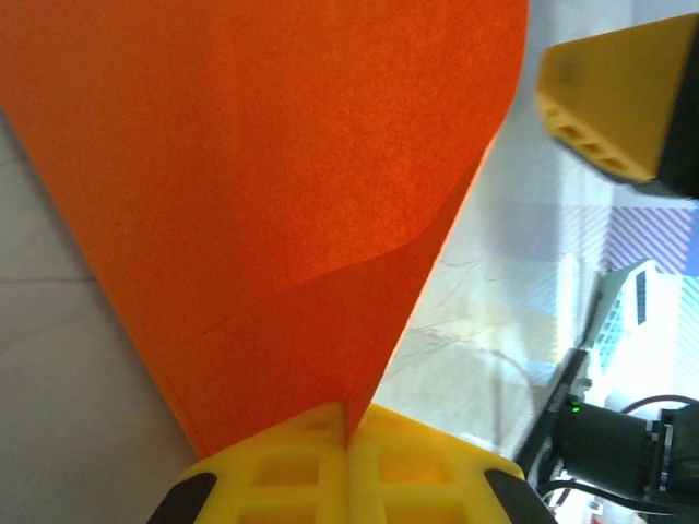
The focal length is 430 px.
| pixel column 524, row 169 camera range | 23.7 cm |
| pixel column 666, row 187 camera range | 16.1 cm |
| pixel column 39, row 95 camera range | 6.2 cm |
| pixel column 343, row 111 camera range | 11.1 cm |
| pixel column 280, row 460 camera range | 7.1 cm |
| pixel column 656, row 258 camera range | 54.8 cm |
